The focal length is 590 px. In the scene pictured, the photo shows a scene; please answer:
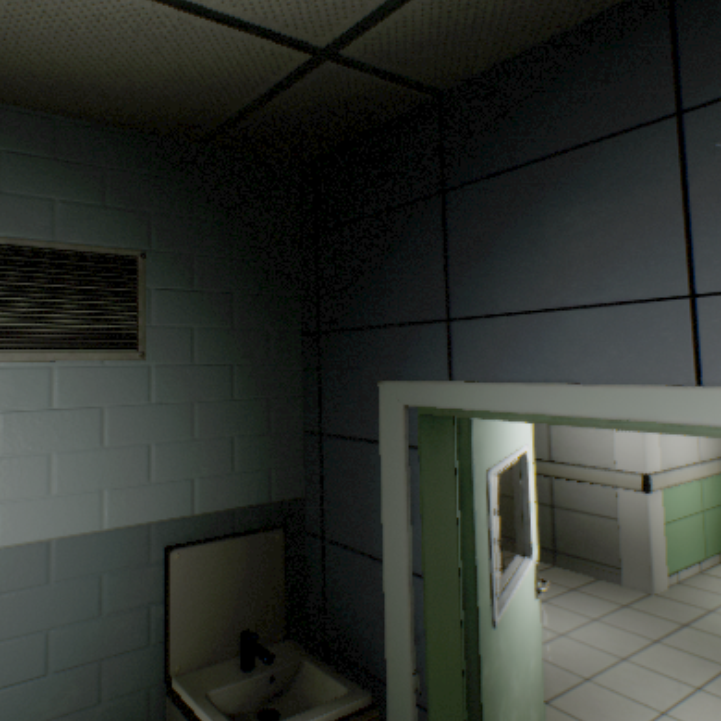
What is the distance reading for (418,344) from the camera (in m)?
2.37

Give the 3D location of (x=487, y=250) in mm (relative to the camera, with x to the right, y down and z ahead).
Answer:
(428, -392, 2117)

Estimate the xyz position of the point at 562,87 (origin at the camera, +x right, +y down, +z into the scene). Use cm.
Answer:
(62, -86, 189)

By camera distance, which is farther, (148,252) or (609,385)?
(148,252)

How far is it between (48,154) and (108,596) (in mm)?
1791

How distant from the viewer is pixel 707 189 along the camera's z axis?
1606 millimetres

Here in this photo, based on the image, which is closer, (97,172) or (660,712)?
(97,172)

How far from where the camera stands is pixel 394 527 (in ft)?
8.09

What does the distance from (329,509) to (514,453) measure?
1089 mm

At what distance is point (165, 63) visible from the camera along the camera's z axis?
6.15 ft

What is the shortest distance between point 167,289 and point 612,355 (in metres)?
1.74

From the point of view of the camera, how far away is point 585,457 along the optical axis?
6.75m

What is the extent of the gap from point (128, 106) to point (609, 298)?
1.85 metres

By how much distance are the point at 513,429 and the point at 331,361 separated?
1.16 m

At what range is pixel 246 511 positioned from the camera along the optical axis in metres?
2.76

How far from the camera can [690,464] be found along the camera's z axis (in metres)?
6.84

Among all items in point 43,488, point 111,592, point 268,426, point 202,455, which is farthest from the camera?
point 268,426

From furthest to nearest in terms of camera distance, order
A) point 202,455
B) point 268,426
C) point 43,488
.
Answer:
point 268,426, point 202,455, point 43,488

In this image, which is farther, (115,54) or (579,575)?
(579,575)

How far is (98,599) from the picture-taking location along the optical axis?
2318mm

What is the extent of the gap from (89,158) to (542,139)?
5.71 feet

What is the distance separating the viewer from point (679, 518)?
674cm

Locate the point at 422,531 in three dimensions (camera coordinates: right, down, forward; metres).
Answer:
(0.22, 0.65, 2.38)
